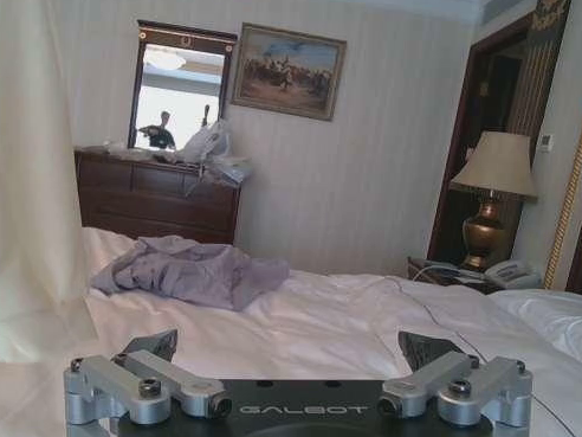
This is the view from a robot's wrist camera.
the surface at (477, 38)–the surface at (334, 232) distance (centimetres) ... 180.8
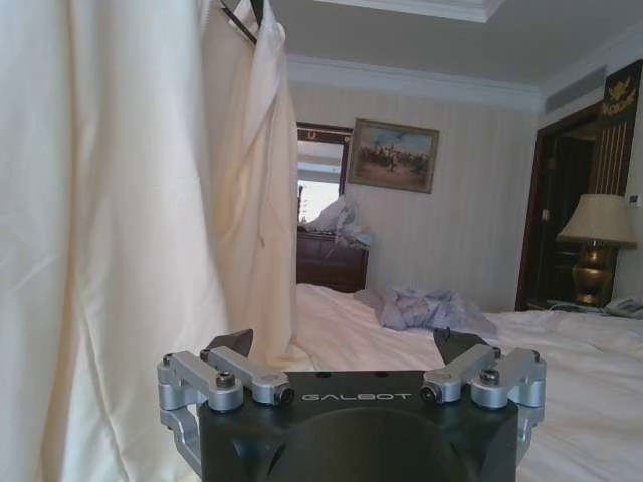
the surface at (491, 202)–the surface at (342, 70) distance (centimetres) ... 189.9
